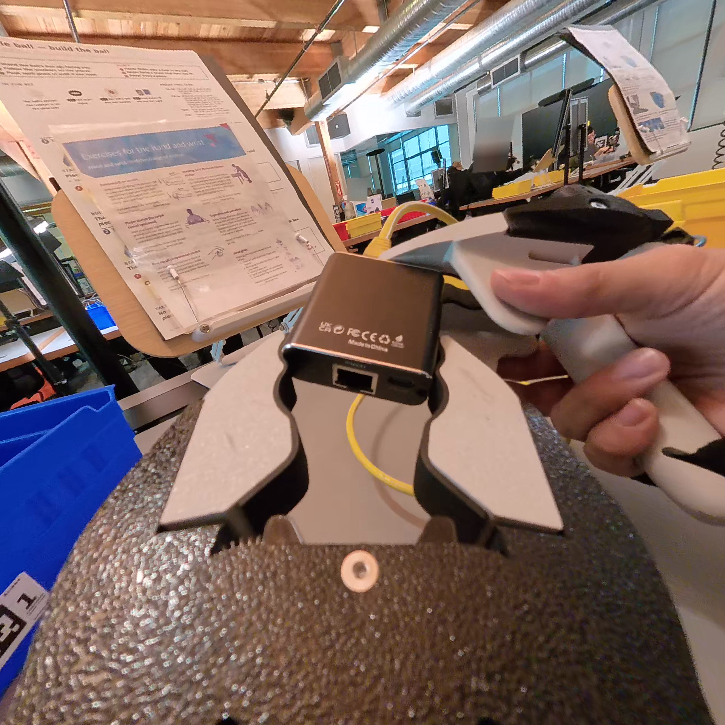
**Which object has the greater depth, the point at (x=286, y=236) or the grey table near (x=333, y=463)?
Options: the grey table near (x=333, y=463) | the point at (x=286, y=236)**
the point at (x=286, y=236)

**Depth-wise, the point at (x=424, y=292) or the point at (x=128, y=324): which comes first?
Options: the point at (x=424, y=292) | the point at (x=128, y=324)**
the point at (x=424, y=292)

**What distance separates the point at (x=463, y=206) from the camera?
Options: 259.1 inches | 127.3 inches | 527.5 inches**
127.3 inches

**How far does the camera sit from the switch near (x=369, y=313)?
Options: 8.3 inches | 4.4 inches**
4.4 inches

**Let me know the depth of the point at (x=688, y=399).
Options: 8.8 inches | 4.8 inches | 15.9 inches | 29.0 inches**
4.8 inches

